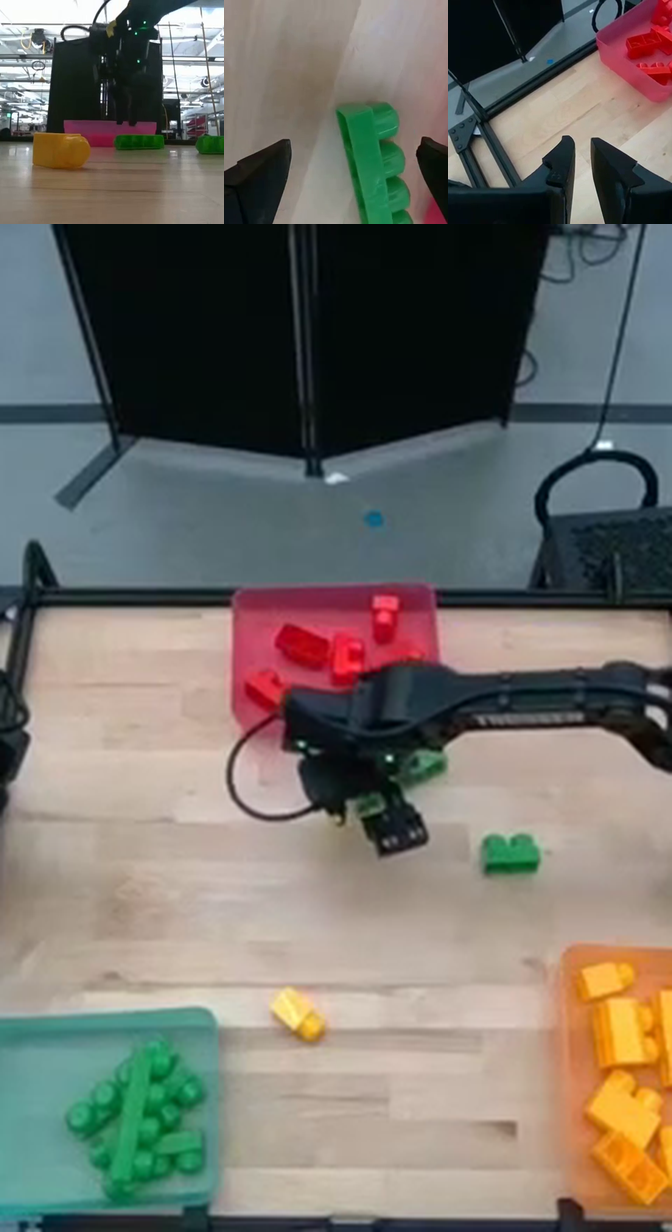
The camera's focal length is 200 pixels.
Prompt: Given the gripper's current pointing direction, how far ahead of the fingertips is the green block at 374,158 (cm)?
Response: 1.7 centimeters

Prompt: is it lined up with the green block at 374,158 within 5 centimeters or not
Write 1 for yes and 0 for no.
Response: 1

